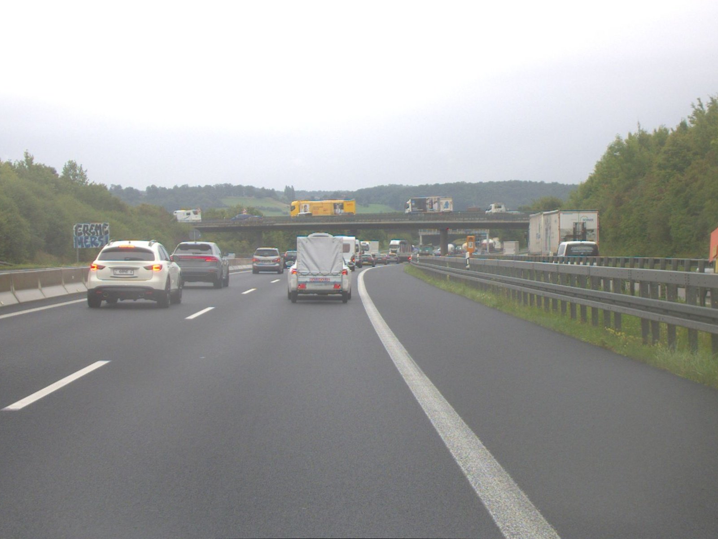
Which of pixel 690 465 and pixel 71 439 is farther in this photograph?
pixel 71 439

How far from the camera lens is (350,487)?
980 centimetres

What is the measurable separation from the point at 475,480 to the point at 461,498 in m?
0.62

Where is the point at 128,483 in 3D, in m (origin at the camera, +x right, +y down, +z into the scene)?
(-1.49, 1.37, 9.90)

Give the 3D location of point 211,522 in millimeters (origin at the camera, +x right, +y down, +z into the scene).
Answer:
(-827, 1408, 8603)

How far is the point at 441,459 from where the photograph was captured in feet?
36.2

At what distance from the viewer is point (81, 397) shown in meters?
15.4

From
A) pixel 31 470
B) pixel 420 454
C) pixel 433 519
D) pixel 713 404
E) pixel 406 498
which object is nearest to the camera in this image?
pixel 433 519

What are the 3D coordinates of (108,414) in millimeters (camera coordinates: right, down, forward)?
(-2282, 1311, 13987)

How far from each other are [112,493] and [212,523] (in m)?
1.39

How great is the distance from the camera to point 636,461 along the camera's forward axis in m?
11.0

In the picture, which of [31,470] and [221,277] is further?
[221,277]

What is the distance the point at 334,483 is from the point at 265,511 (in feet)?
3.47

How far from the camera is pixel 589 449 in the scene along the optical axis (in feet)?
38.4

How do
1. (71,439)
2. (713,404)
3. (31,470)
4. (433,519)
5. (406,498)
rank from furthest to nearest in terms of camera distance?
(713,404) → (71,439) → (31,470) → (406,498) → (433,519)

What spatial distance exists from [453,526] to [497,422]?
5187 millimetres

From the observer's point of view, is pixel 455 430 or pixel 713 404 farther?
pixel 713 404

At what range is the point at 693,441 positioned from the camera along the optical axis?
12.3 metres

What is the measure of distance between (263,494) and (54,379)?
28.3ft

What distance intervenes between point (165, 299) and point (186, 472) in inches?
1068

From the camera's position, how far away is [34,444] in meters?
11.7

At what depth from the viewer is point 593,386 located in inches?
664

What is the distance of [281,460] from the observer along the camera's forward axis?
11134 mm
